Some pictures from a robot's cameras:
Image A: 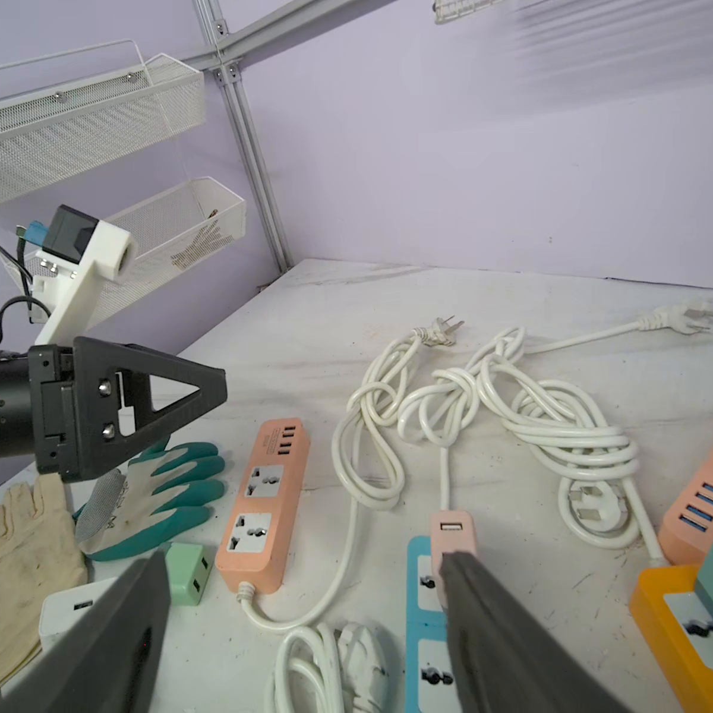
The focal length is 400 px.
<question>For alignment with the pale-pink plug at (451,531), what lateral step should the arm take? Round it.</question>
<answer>10 cm right</answer>
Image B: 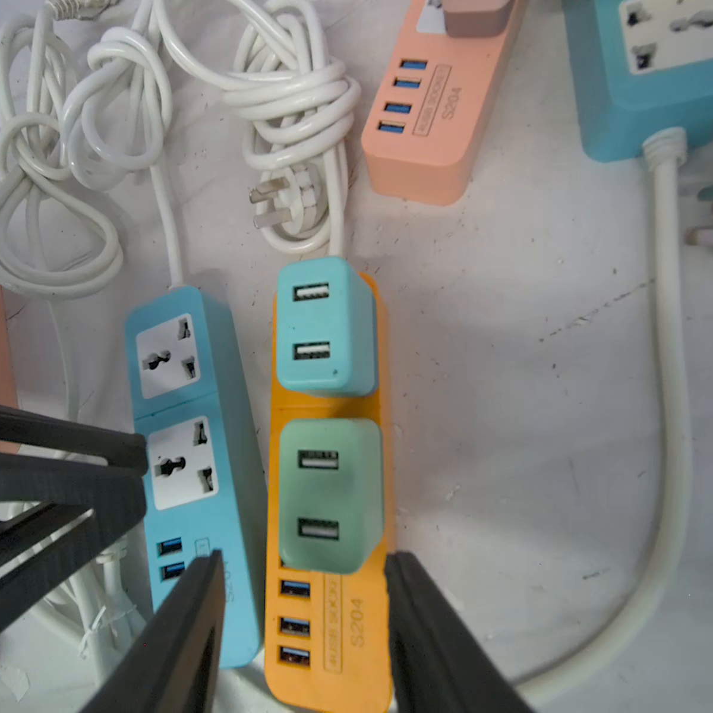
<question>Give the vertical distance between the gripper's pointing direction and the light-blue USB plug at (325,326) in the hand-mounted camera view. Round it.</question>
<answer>4 cm up</answer>
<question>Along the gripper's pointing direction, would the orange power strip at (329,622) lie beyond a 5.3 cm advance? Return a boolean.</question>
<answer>False</answer>
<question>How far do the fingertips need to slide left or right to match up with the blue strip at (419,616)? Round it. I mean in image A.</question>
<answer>8 cm right</answer>
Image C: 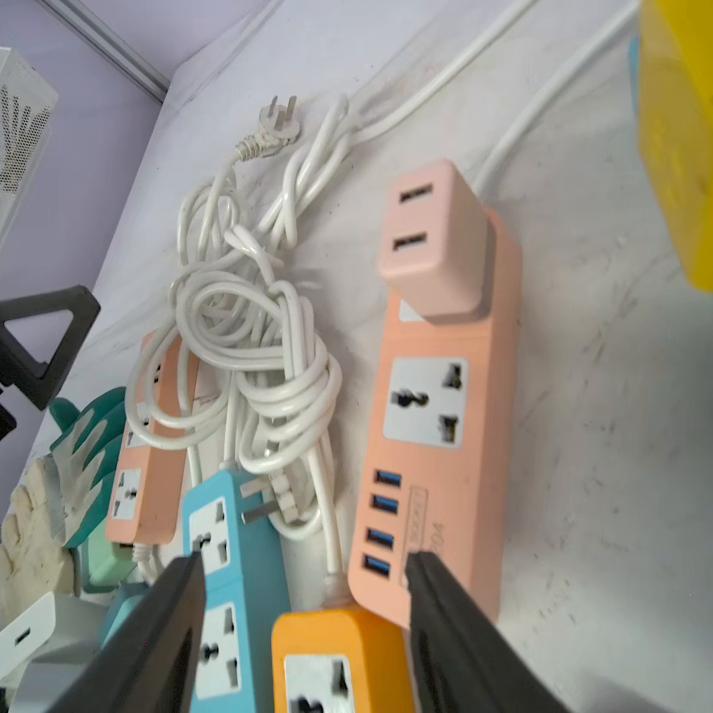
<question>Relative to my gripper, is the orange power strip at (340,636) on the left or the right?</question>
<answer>Right</answer>
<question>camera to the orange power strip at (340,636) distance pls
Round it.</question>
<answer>16 cm</answer>
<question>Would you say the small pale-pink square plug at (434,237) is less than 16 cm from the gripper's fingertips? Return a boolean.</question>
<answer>True</answer>
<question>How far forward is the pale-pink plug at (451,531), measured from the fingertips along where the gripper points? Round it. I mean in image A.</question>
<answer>13 cm</answer>
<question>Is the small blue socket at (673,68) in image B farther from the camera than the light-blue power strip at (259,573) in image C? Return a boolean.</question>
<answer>False</answer>
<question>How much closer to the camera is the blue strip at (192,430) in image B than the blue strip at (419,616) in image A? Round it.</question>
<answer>6 cm</answer>
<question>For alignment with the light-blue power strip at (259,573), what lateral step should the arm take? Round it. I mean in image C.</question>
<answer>2 cm left</answer>
